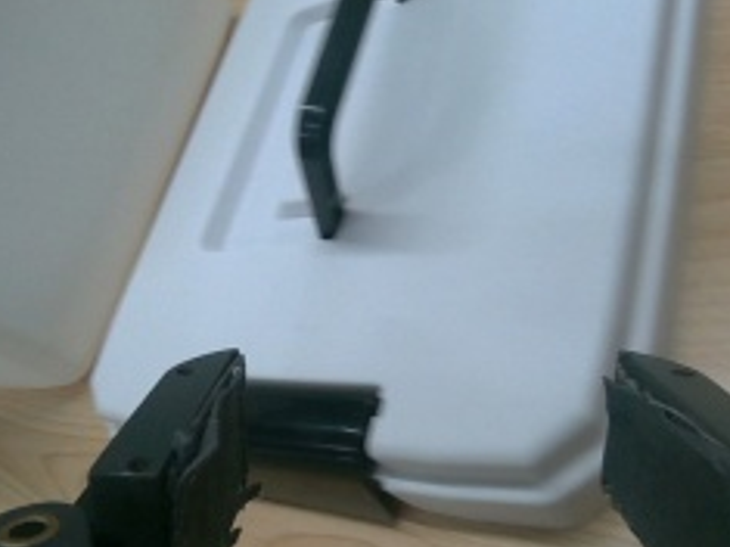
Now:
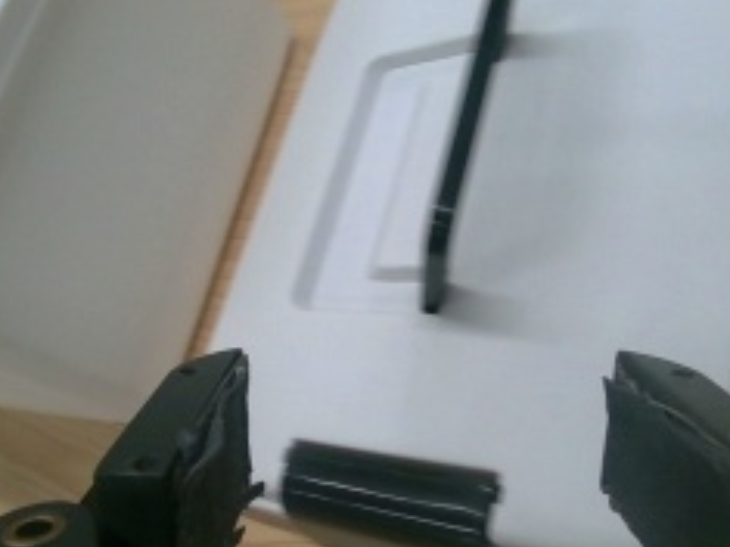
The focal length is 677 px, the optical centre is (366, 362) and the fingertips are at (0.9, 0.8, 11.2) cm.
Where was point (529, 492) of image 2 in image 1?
[409, 403]
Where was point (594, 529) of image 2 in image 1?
[481, 436]
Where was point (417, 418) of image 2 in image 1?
[307, 341]
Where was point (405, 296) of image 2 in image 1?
[306, 228]
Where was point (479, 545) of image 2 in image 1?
[359, 464]
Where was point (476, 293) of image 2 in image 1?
[368, 214]
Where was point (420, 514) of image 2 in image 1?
[302, 438]
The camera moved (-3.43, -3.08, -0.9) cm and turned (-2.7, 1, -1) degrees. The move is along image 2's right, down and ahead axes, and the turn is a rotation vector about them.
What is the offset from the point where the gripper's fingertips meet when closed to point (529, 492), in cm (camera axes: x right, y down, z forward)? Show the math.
In image 1: (409, 403)
Lens distortion: small
Corrected for the turn = (409, 403) rotated by (2.7, -1, 1) degrees = (397, 372)
Shift in x = 397 - 529 = -132 px
Pixels from centre = 397 - 366 = 31 px
Depth = (focal length * move right - pixels from centre * move ahead) / shift = (677 * (-3.43) - 31 * (-0.9)) / (-132) = (-2322.11 - (-27.9)) / (-132) = -2294.21 / (-132) = 17.4 cm
Right of the camera = (x - centre x) * depth / focal length = (529 - 366) * 17.4 / 677 = 4.2 cm
Down from the camera = (y - centre y) * depth / focal length = (492 - 362) * 17.4 / 677 = 3.3 cm
From the fingertips = (right, down, depth) - fingertips = (4.2, 3.3, 17.4) - (0.9, 0.8, 11.2) = (3.3, 2.5, 6.2) cm
Would the fingertips close on that exact spot? no
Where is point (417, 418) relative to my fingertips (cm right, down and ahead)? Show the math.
In image 1: (307, 341)
Lens distortion: small
Corrected for the turn = (307, 341) rotated by (2.7, -1, 1) degrees = (296, 308)
Shift in x = 296 - 417 = -121 px
Pixels from centre = 296 - 366 = -70 px
Depth = (focal length * move right - pixels from centre * move ahead) / shift = (677 * (-3.43) - (-70) * (-0.9)) / (-121) = (-2322.11 - 63) / (-121) = -2385.11 / (-121) = 19.7 cm
Right of the camera = (x - centre x) * depth / focal length = (417 - 366) * 19.7 / 677 = 1.5 cm
Down from the camera = (y - centre y) * depth / focal length = (418 - 362) * 19.7 / 677 = 1.6 cm
From the fingertips = (right, down, depth) - fingertips = (1.5, 1.6, 19.7) - (0.9, 0.8, 11.2) = (0.6, 0.8, 8.5) cm
Would the fingertips close on that exact spot? no
